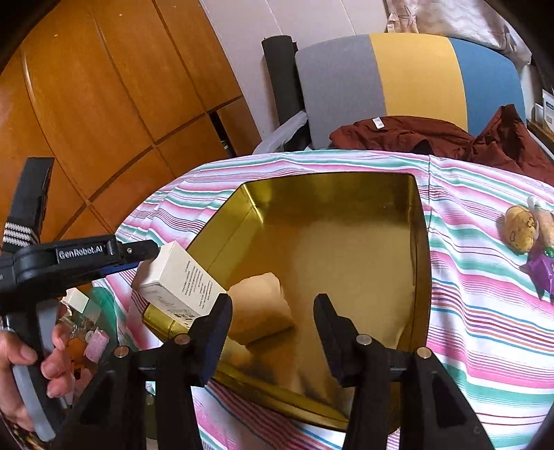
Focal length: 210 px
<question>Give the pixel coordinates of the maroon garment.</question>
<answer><433, 138></answer>
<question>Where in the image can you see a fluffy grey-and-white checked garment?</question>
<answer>Can't see any fluffy grey-and-white checked garment.</answer>
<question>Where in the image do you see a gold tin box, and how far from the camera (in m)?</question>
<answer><329, 242>, 0.263 meters</answer>
